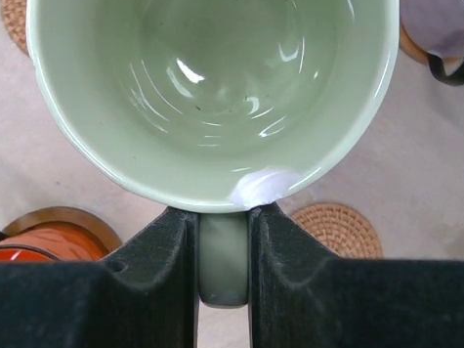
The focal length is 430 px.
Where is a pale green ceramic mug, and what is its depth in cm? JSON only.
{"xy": [213, 6], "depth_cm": 16.8}
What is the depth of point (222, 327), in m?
0.34
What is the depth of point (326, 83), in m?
0.14
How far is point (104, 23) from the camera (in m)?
0.13
